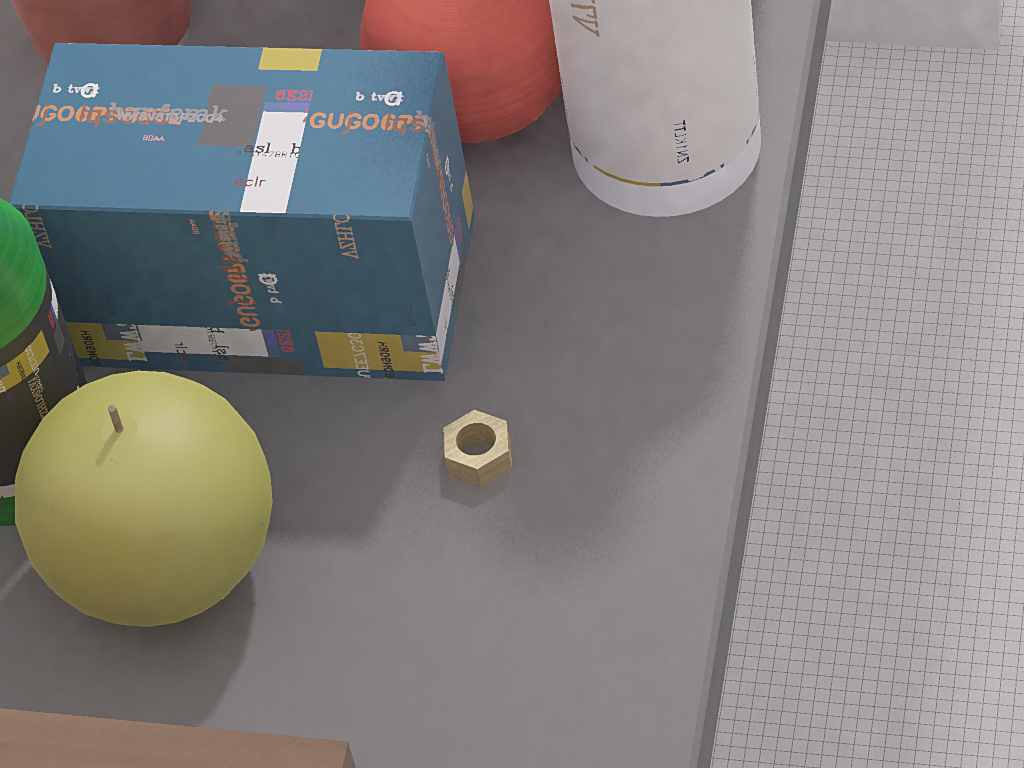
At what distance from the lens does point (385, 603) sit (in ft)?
3.208

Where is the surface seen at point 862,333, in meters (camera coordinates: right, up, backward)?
(0.201, 0.029, -1.899)

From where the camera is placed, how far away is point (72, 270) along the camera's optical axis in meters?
1.003

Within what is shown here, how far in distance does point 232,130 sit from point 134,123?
0.031 m

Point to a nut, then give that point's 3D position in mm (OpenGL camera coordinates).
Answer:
(473, 434), at (-12, -15, -1006)

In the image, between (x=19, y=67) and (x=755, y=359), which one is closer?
(x=755, y=359)

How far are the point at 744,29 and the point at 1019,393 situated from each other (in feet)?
2.896

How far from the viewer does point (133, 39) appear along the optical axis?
3.622ft

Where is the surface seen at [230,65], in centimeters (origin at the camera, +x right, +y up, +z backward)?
(-8.6, 9.7, -100.6)

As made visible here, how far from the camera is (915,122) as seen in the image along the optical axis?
199.0 cm

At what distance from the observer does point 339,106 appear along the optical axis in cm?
99.1

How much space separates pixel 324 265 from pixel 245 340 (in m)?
0.050

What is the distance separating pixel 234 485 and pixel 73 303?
4.18 inches

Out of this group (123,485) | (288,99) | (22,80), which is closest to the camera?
(123,485)

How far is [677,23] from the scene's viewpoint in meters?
0.985

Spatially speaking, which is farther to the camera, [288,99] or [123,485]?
[288,99]

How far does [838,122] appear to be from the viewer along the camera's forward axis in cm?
199.6

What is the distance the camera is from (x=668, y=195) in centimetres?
104.6
